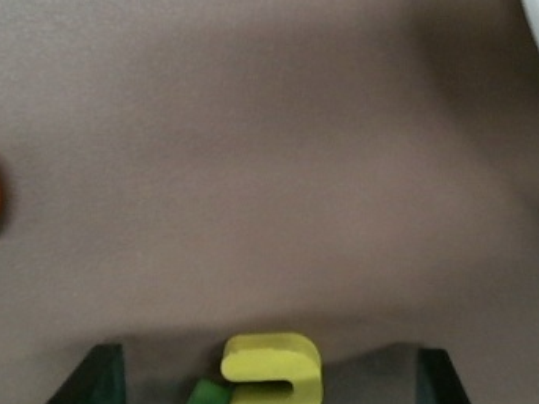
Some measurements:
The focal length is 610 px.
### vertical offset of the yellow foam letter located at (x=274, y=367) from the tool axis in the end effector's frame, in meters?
0.010 up

